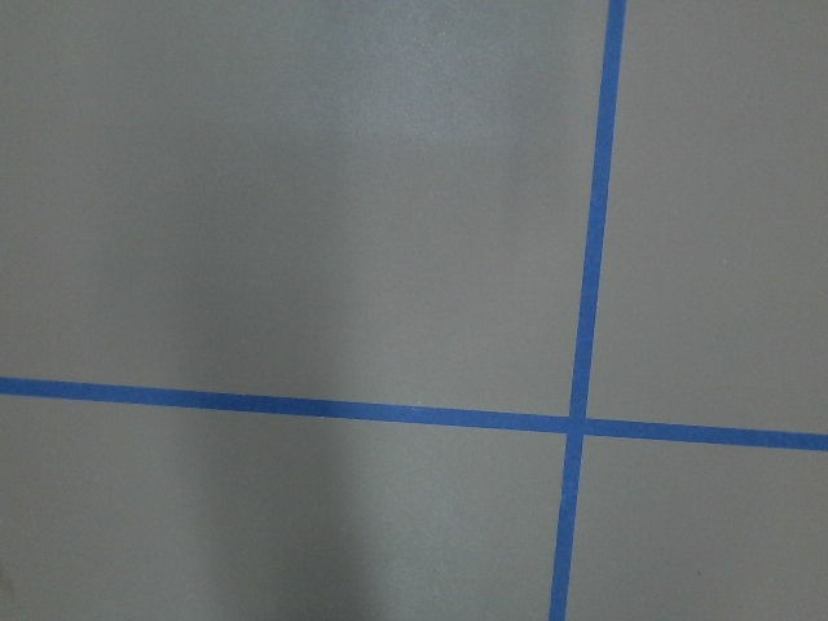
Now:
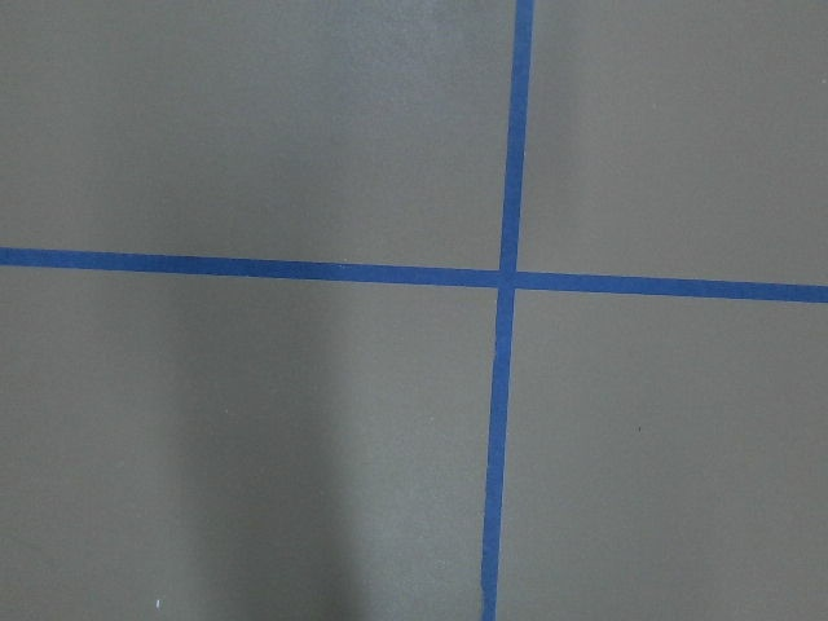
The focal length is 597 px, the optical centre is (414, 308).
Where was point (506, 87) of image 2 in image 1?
[582, 240]
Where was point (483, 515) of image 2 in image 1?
out of view
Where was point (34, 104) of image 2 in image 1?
[120, 244]
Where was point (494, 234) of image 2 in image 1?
[566, 382]
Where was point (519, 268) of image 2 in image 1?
[589, 415]
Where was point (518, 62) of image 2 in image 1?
[594, 217]
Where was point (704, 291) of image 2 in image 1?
[767, 441]
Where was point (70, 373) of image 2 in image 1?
[145, 507]
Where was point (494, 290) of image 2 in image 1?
[563, 435]
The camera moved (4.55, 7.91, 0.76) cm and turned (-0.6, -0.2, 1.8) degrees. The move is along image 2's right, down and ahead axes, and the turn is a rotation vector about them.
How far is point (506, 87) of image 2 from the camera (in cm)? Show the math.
Same point in image 1: (582, 240)
Lens distortion: small
Without the rotation = (582, 240) rotated by (0.6, 0.2, -1.8) degrees = (582, 228)
Parallax in y = 228 - 87 = 141 px
Pixels from centre = 228 - 308 = -80 px
Depth = (focal length · move down - pixels from centre · move ahead) / parallax = (597 · 7.91 - (-80) · 0.76) / 141 = (4722.27 - (-60.8)) / 141 = 4783.07 / 141 = 33.9 cm
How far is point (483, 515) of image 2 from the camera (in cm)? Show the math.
Same point in image 1: out of view, so can't triangulate
Depth by eye ≈ 35.2 cm
